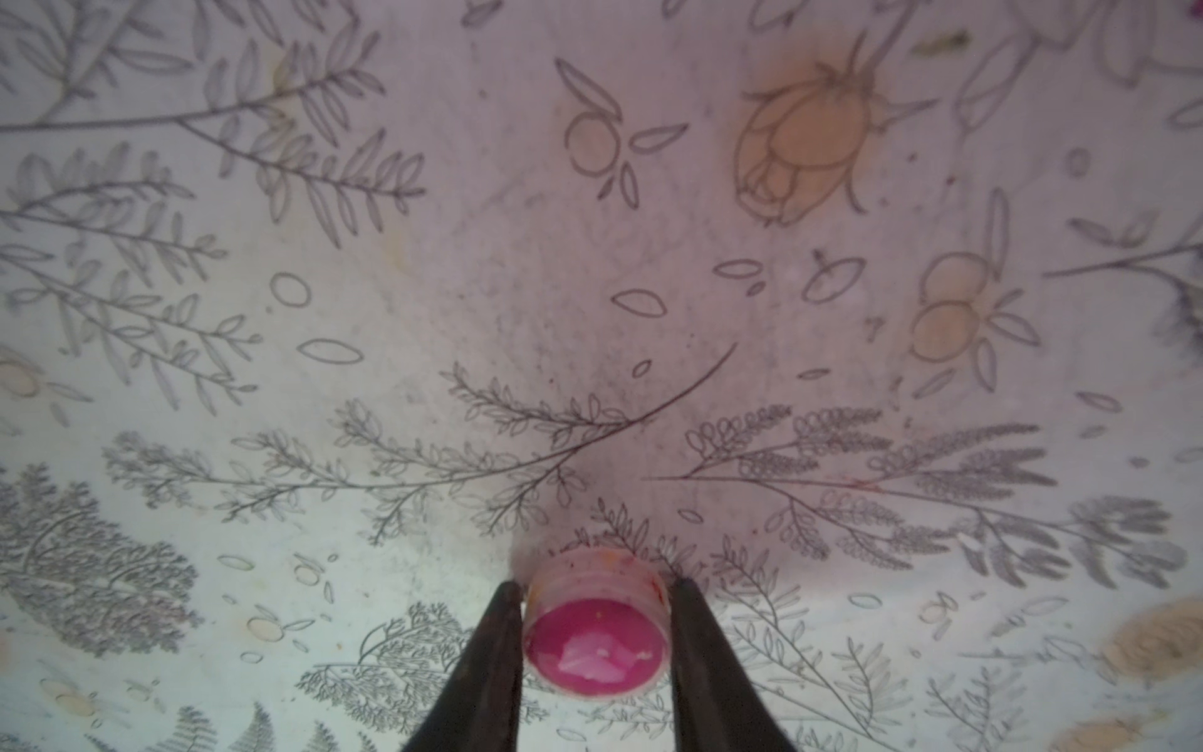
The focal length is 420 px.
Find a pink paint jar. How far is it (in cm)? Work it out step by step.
Location: (595, 625)
Endpoints: (524, 623), (669, 623)
Apparent size = 669 − 524 = 145 px
Actual size ≈ 2.8 cm
Distance = focal length × actual size / apparent size = 420 × 2.8 / 145 = 8.1 cm
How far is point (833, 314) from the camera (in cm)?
7.3
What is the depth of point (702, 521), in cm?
8.7
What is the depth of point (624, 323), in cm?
7.4
